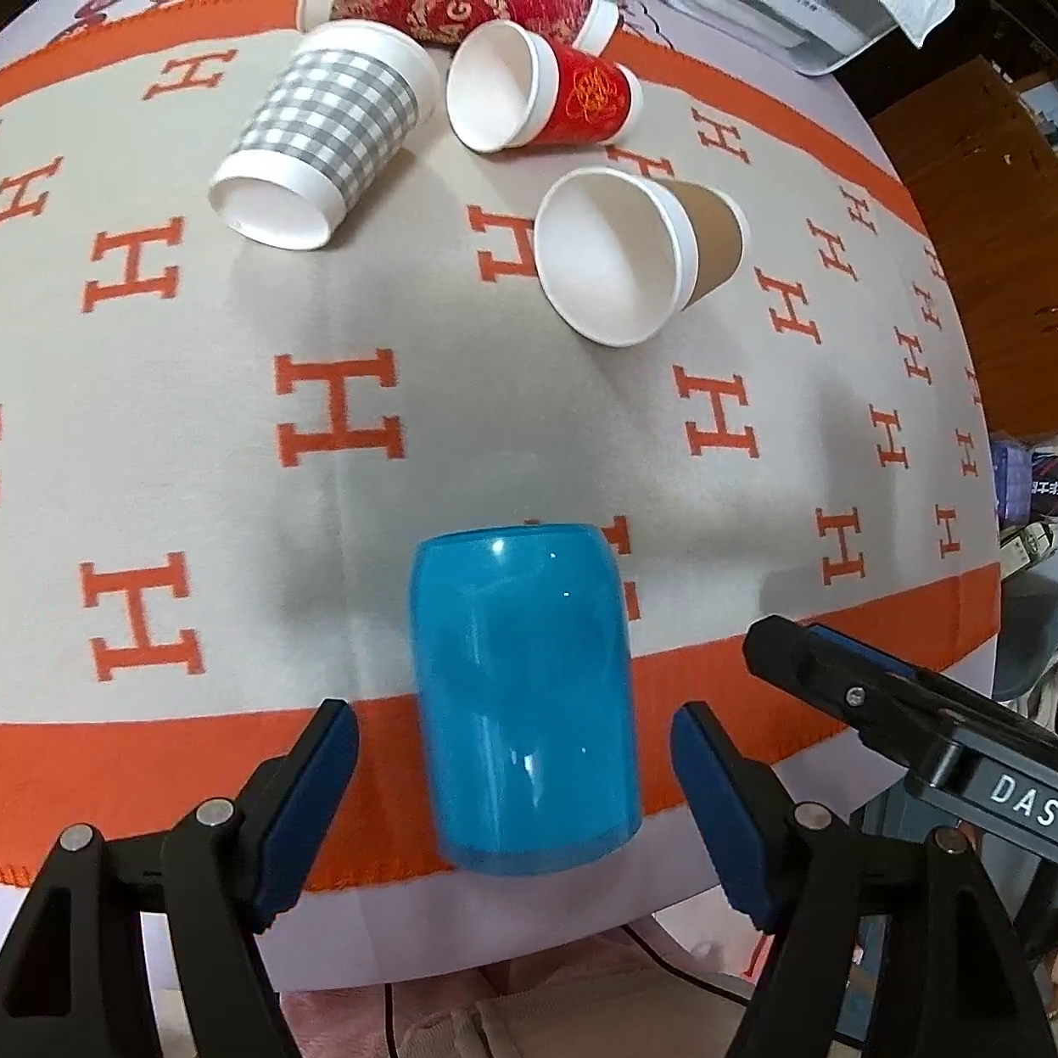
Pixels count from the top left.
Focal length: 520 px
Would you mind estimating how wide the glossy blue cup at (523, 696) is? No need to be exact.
6cm
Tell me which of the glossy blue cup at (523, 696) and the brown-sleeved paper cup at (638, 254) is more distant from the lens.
the brown-sleeved paper cup
